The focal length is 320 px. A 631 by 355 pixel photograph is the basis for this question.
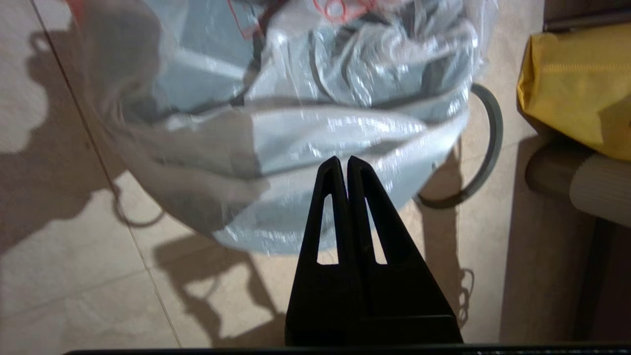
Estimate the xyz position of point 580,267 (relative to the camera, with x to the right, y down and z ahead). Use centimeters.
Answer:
(85.1, 28.0, 100.8)

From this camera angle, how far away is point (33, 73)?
373mm

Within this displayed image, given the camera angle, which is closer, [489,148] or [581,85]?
[581,85]

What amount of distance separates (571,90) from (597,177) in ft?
0.62

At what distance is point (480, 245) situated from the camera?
782mm

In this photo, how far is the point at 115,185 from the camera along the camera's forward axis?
43.4 centimetres

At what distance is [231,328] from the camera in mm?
568

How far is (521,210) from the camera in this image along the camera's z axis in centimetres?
80.7

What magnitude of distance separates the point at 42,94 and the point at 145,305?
323 millimetres

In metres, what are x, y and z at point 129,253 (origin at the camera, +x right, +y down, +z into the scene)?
(-0.268, 0.106, 0.466)

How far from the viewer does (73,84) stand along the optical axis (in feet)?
1.27

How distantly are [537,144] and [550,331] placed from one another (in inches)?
27.40

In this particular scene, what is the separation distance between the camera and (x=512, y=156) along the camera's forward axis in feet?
2.40

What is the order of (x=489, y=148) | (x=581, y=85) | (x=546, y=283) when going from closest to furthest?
(x=581, y=85), (x=489, y=148), (x=546, y=283)

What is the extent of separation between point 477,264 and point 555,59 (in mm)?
484

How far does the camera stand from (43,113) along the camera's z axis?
38.5cm

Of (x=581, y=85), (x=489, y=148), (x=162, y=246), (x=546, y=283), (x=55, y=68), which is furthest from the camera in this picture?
(x=546, y=283)

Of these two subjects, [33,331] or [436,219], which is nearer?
[33,331]

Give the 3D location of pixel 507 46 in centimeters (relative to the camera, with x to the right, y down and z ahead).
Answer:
(38.2, -26.4, 62.6)

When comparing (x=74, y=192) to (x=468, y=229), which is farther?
(x=468, y=229)

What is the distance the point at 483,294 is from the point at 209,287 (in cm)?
71.1

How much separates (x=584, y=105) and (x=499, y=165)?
0.19 meters

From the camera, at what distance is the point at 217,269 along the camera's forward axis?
0.53m
